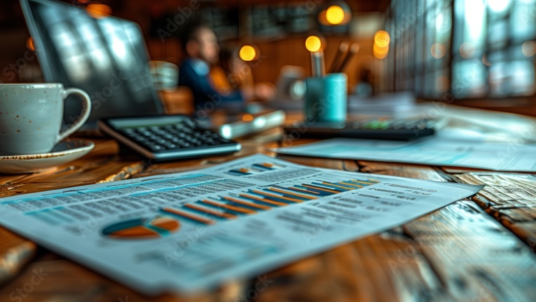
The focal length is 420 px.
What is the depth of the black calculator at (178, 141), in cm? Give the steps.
Edges: (98, 122), (241, 148)
True span ≈ 22.7 cm
Span in the image = √((241 - 98)² + (148 - 122)²) = 145 px
Depth = focal length · true span / span in the image = 420 · 22.7 / 145 = 65.8 cm
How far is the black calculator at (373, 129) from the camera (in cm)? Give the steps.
Edges: (283, 130), (442, 126)
True span ≈ 32.4 cm
Span in the image = √((442 - 283)² + (130 - 126)²) = 159 px
Depth = focal length · true span / span in the image = 420 · 32.4 / 159 = 85.6 cm
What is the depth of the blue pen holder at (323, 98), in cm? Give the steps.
Edges: (328, 73), (328, 123)
True span ≈ 13.1 cm
Span in the image = 123 - 73 = 50 px
Depth = focal length · true span / span in the image = 420 · 13.1 / 50 = 110.0 cm
